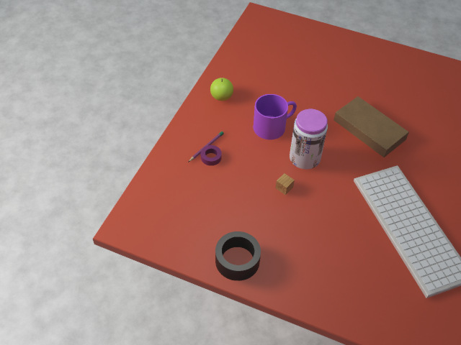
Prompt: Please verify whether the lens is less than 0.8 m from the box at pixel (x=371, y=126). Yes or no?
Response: no

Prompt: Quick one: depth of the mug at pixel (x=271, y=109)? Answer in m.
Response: The mug at pixel (x=271, y=109) sits about 1.71 m away.

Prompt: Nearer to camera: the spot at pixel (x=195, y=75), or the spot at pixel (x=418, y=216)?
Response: Closer: the spot at pixel (x=418, y=216)

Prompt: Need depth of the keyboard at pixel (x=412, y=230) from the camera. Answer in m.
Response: I'd say 1.49 m.

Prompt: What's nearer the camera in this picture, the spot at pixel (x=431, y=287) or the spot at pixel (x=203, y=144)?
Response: The spot at pixel (x=431, y=287) is nearer the lens.

